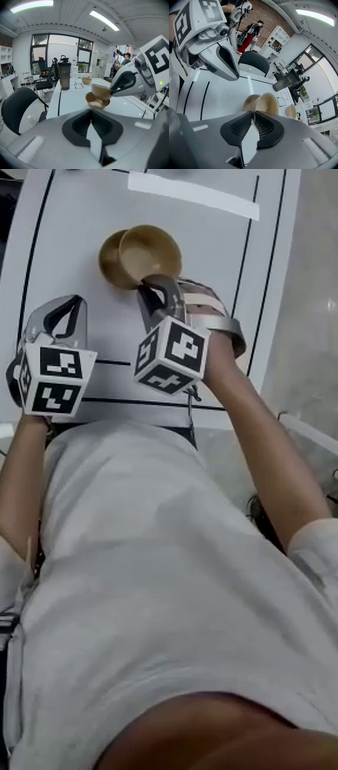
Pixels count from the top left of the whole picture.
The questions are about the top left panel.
The scene depth at the dark shaker bottle @ [64, 77] is 32cm.
Measured from the camera, the spot at [87, 82] is 47cm away.
Measured from the camera, the spot at [121, 110] is 20cm away.
The spot at [81, 56] sits 282cm from the camera.
In this image, the depth of the spot at [112, 68] is roughly 333cm.
The estimated depth of the spot at [127, 50] from the camera is 415cm.
The depth of the spot at [86, 58] is 297cm.
The camera sees the spot at [81, 57] at a depth of 282cm.
